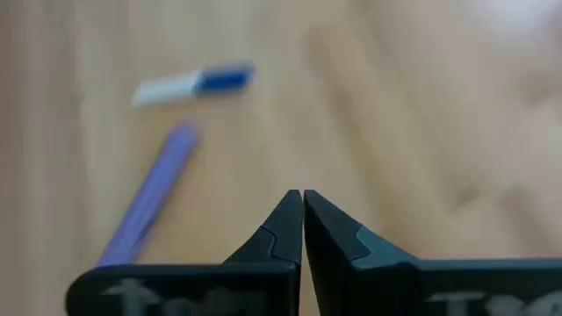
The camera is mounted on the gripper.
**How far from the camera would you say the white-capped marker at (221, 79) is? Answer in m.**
approx. 0.215 m

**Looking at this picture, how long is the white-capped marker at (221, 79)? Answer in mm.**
approx. 93 mm

